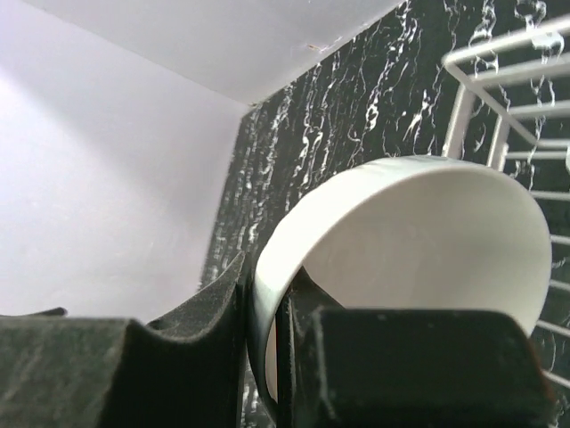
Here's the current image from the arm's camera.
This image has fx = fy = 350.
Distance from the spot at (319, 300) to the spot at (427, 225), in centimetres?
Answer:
Roughly 9.0 centimetres.
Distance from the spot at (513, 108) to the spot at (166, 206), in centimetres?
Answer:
Roughly 79.9 centimetres.
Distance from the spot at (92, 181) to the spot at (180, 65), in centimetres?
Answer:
Roughly 36.1 centimetres.
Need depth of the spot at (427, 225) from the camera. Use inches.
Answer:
Maybe 6.2 inches.
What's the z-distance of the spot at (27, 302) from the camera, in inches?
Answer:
Its depth is about 30.7 inches.
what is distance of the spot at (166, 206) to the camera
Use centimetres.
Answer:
Somewhere near 91.8 centimetres.
